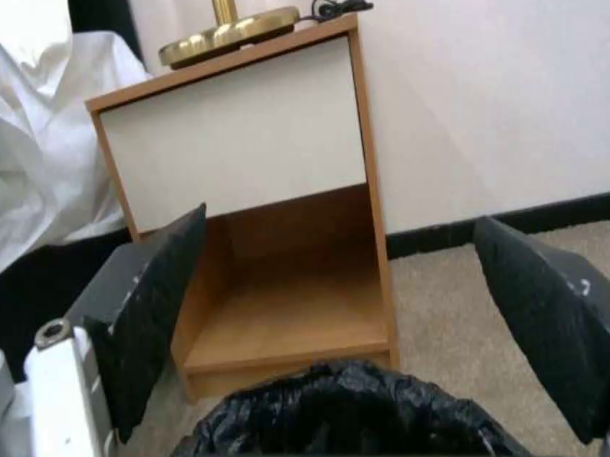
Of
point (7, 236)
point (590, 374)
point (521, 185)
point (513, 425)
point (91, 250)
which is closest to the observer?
point (590, 374)

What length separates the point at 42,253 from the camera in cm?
49.4

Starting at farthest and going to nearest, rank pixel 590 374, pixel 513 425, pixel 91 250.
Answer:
pixel 91 250 → pixel 513 425 → pixel 590 374

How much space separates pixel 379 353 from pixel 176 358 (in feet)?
1.180

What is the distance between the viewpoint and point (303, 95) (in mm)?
460

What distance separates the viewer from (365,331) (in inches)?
23.34

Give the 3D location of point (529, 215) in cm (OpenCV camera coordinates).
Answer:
(50.9, -2.2, 78.4)

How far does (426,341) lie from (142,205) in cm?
51.5

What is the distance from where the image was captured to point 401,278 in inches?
31.63

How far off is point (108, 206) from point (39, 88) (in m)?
0.159

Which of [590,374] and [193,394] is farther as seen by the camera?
[193,394]

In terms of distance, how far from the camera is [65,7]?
58.4cm

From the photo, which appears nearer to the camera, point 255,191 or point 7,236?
point 7,236

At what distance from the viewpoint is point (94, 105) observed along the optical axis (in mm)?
496

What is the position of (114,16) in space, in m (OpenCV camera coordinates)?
(-0.404, -0.337, 0.748)

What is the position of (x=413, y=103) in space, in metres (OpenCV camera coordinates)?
(0.233, -0.201, 0.748)

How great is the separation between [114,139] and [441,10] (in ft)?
1.996

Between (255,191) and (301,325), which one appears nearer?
(255,191)

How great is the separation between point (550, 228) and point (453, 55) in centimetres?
37.7

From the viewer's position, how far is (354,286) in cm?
69.8

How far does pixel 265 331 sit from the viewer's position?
0.665 m

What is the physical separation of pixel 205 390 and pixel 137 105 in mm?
400

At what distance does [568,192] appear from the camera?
763 mm
